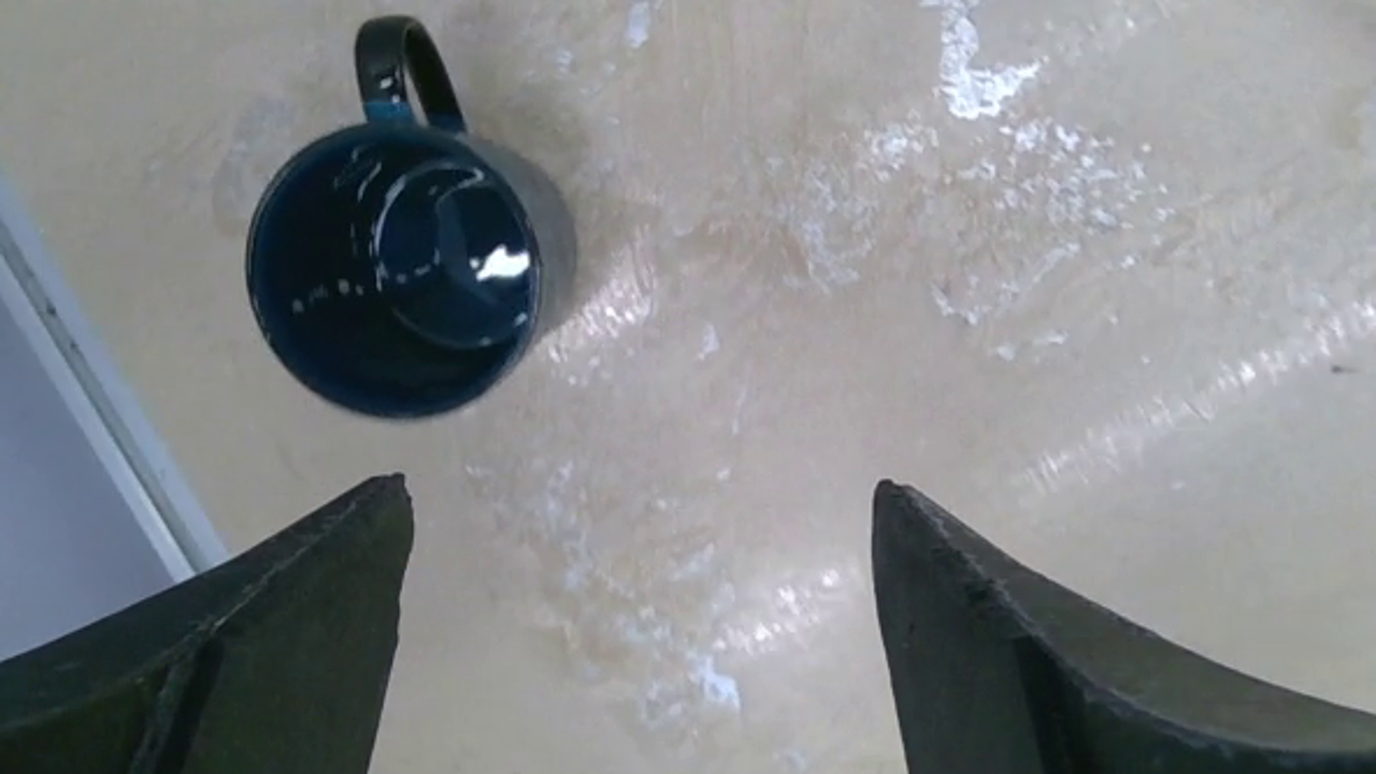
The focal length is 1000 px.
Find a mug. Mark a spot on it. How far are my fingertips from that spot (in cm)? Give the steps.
Where the fingertips would meet: pixel (640, 499), depth ≈ 14.8 cm
Mug: pixel (407, 256), depth ≈ 36.7 cm
Forward = object depth - fingertip depth = 36.7 - 14.8 = 21.9 cm
Right of the fingertips ≈ -9.7 cm
Down from the fingertips ≈ -5.3 cm
Distance = √(forward² + right² + down²) = √(21.9² + (-9.7)² + (-5.3)²) = 24.5 cm
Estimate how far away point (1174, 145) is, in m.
0.354
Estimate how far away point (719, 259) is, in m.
0.372
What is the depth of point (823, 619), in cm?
39.3
